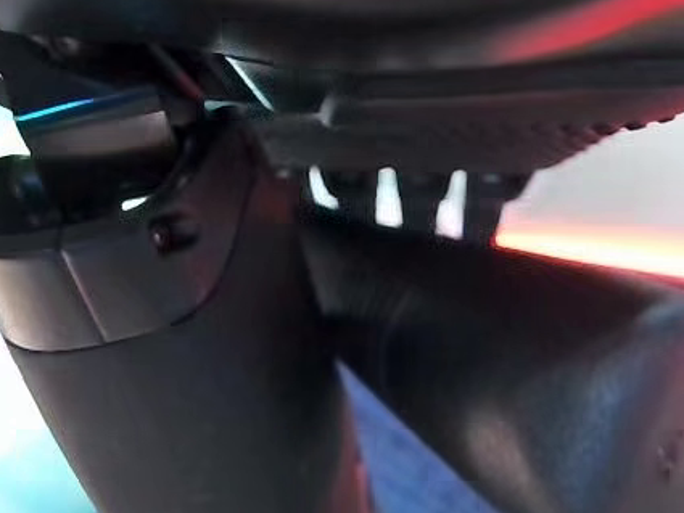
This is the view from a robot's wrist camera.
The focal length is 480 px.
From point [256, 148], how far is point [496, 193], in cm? roughly 6.0 centimetres
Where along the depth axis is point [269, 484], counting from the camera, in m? roughly 0.065 metres
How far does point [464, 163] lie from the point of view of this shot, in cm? roughly 8.1 centimetres
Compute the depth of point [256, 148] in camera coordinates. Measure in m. roughly 0.069 metres
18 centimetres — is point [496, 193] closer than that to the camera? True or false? true
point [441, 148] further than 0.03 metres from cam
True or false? true
